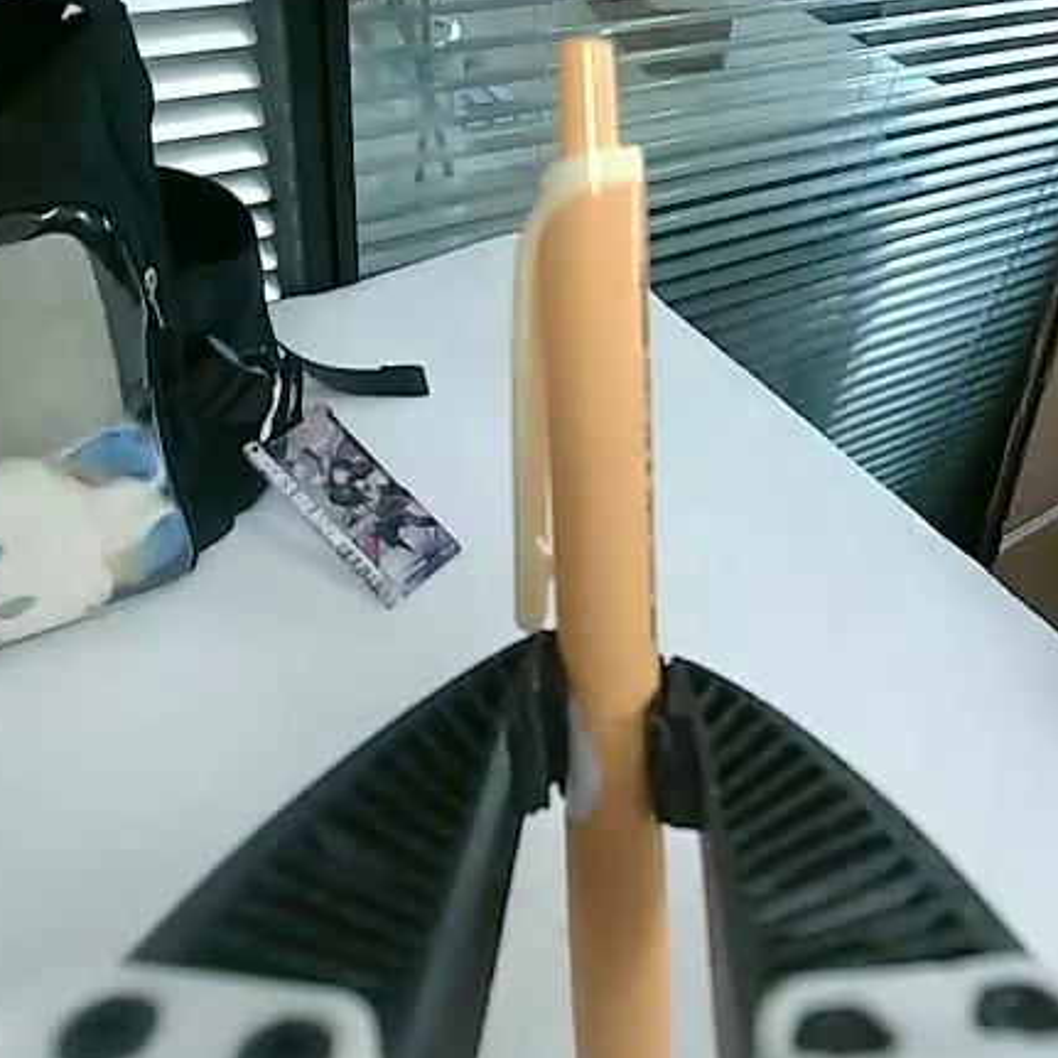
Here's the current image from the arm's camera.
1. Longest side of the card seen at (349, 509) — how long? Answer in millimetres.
96
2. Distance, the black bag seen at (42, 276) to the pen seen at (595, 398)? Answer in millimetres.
346
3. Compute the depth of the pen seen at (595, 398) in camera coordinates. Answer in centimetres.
12.5
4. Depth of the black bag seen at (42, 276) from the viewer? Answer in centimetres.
39.2
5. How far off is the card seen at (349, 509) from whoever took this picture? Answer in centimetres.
51.9
